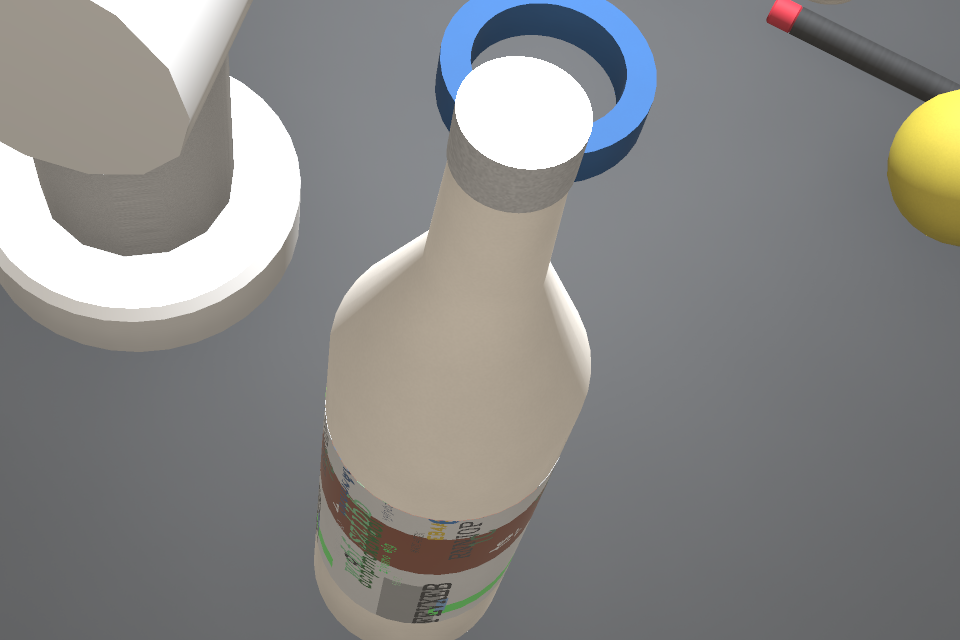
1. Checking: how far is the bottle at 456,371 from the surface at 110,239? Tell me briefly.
roughly 25.3 centimeters
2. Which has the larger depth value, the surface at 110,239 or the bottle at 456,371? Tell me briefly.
It would be the surface at 110,239.
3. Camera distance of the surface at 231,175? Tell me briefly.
58.5 centimeters, roughly.
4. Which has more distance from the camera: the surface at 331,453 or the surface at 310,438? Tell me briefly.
the surface at 310,438
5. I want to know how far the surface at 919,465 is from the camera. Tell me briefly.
Around 60.8 centimeters.
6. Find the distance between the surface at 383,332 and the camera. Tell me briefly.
36.3 centimeters.
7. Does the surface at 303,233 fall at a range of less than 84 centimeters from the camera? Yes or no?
Yes
